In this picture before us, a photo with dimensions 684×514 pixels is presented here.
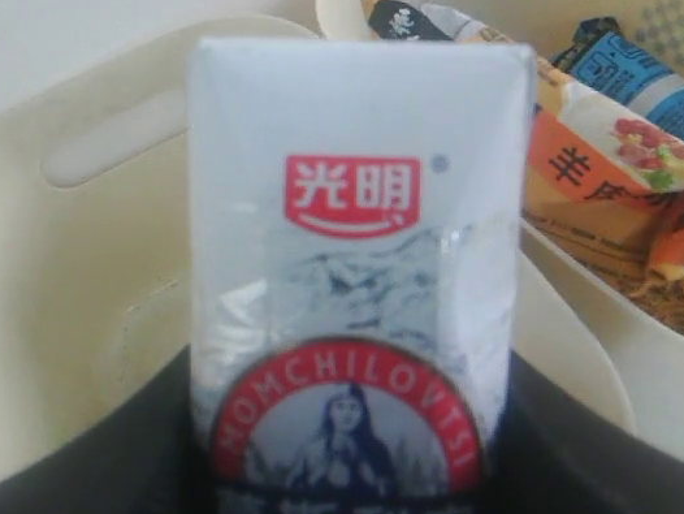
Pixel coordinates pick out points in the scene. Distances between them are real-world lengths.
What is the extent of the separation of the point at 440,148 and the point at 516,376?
0.036 m

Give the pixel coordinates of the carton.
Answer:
(358, 206)

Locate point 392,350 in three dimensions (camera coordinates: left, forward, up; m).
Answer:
(-0.006, 0.080, -0.012)

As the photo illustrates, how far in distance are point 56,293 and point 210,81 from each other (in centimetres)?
26.9

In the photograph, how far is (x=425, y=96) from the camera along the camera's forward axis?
0.259 ft

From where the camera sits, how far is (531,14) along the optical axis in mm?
333

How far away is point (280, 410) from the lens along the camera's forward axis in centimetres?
8.2

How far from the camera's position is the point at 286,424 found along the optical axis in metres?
0.080

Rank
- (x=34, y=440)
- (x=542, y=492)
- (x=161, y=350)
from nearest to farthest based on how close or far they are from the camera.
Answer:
1. (x=542, y=492)
2. (x=34, y=440)
3. (x=161, y=350)

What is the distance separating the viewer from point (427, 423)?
80 millimetres

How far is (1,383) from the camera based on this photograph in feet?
0.863

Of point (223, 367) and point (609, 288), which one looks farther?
point (609, 288)

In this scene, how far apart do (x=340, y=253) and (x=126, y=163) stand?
0.248 meters

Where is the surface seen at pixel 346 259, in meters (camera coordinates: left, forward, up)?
(-0.001, 0.080, 0.000)

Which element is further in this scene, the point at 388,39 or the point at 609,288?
the point at 388,39

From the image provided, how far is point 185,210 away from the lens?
0.336 meters

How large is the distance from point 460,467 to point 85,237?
0.281 m

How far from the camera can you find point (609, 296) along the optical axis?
6.77 inches
